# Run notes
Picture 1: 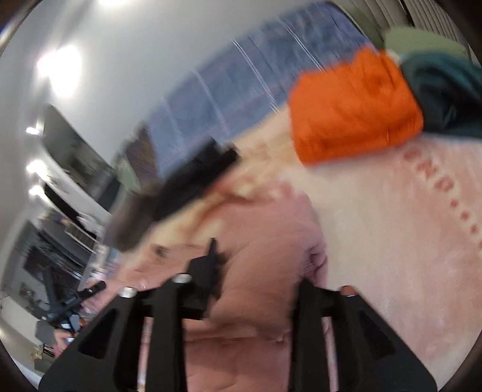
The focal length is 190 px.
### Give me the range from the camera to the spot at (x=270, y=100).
About 80.7 cm

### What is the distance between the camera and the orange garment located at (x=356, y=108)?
About 19.1 cm

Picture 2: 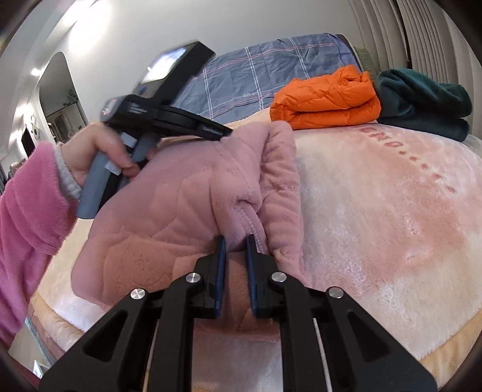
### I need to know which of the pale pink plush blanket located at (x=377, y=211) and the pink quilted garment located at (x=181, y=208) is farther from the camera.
The pale pink plush blanket

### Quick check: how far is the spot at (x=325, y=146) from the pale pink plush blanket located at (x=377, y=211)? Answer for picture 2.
About 14.6 cm

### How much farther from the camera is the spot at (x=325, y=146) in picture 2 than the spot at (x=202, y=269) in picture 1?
16.1 cm

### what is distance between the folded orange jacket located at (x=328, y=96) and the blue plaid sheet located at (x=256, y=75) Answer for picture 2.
About 85.8 cm

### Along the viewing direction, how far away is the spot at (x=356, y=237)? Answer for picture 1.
About 17.0 cm

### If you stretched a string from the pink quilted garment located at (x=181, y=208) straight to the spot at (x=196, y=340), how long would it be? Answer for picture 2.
About 10.7 cm

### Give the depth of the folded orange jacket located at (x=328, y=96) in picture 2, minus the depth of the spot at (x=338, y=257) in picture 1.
9.1 cm

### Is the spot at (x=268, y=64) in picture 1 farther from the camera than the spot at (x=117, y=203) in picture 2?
Yes

